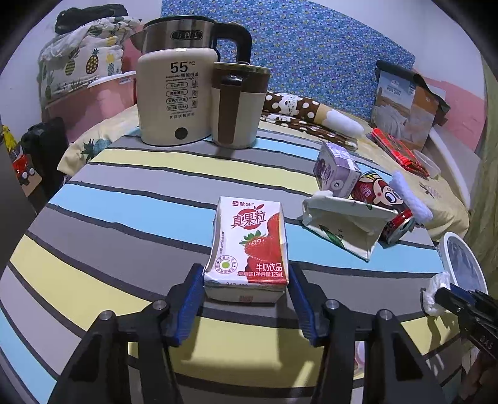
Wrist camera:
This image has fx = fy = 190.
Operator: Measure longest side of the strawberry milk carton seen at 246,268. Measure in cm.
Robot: Approximately 7.6 cm.
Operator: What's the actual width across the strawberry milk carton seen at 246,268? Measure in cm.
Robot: About 4.8 cm, judging by the image.
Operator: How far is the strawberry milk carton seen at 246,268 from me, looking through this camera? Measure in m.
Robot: Maybe 0.112 m.
